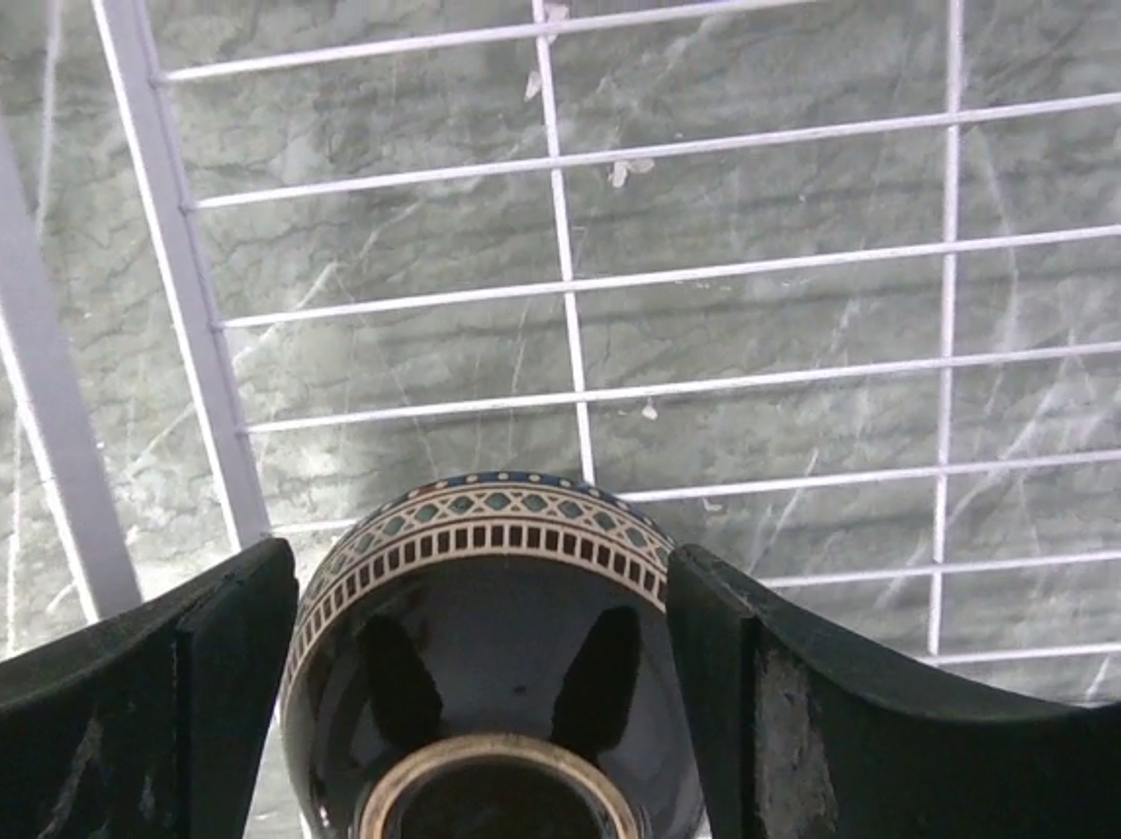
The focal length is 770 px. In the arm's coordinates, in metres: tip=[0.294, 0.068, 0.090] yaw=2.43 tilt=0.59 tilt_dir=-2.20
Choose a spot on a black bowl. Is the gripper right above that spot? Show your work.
Black bowl: at (484, 722)
Spot straight below the gripper: (497, 531)
Error right in the picture ≈ 0.000 m
Error up in the picture ≈ -0.026 m
Picture right, in the arm's axes = (cos(yaw), sin(yaw)) = (cos(2.43), sin(2.43)) = (-0.757, 0.653)
Picture up, in the arm's axes = (-sin(yaw), cos(yaw)) = (-0.653, -0.757)
Move = error right * picture right + error up * picture up = 0.000 * (-0.757, 0.653) + (-0.026) * (-0.653, -0.757) = (0.017, 0.020) m
New position = tip + move = (0.294, 0.068) + (0.017, 0.020) = (0.311, 0.088) m
Distance to move = sqrt(0.017^2 + 0.020^2) = 0.026 m
Lined up (within 0.02 m)? 0.026 >= 0.02, so no
